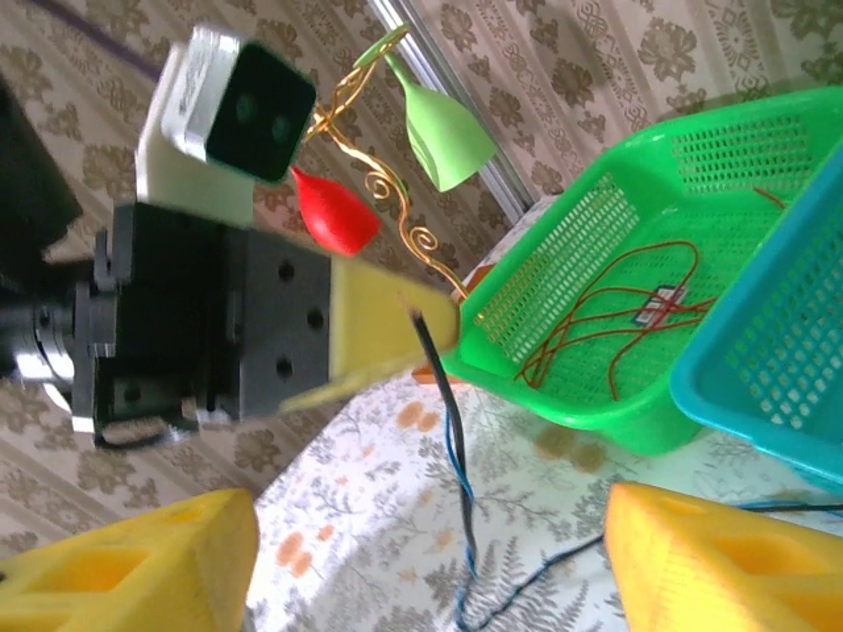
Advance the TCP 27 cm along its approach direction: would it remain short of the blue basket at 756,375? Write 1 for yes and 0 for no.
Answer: 0
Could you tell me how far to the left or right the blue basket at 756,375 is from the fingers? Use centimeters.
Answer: 20.3 cm to the right to line up with the blue basket at 756,375.
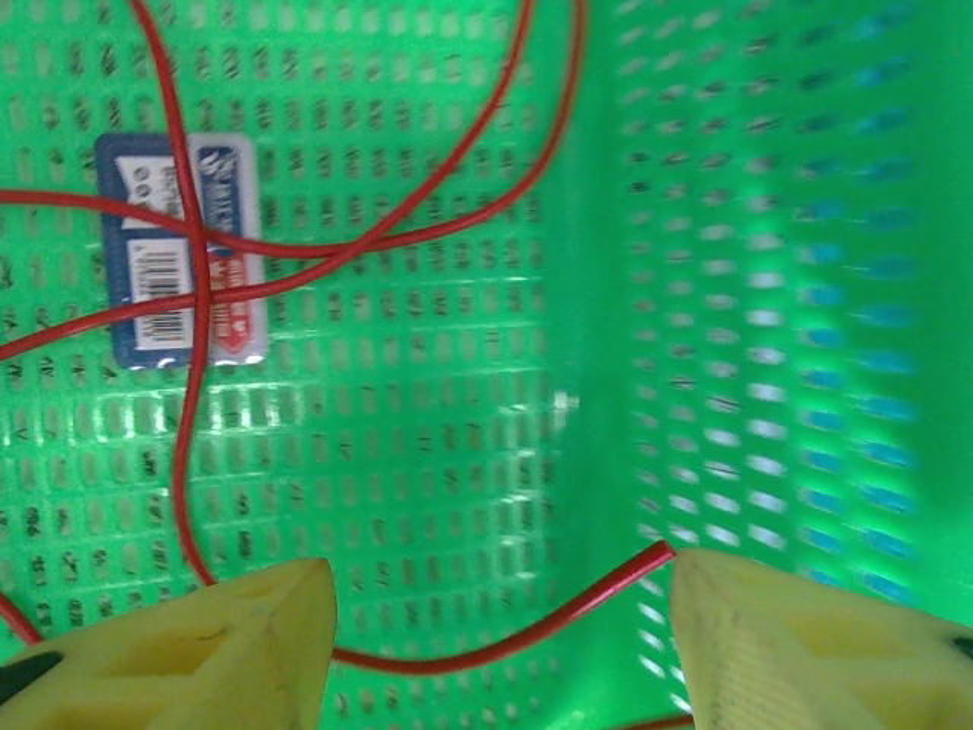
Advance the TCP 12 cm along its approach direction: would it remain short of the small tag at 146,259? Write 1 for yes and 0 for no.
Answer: 0
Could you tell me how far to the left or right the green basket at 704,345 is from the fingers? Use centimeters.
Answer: 4.4 cm to the right to line up with the green basket at 704,345.
